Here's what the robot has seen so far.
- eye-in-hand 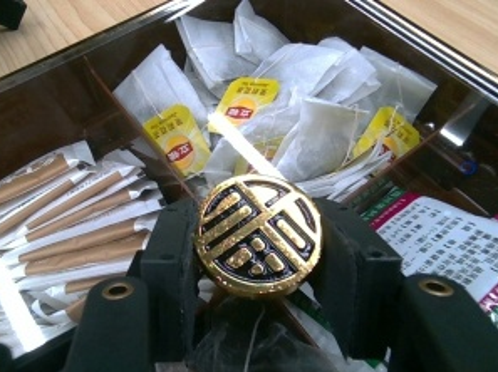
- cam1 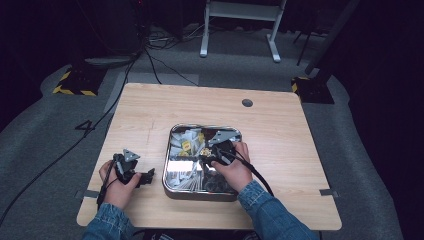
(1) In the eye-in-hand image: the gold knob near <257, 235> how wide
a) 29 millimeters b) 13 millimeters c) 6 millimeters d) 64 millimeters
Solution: a
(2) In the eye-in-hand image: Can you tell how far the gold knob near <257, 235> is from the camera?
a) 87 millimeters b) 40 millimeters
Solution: a
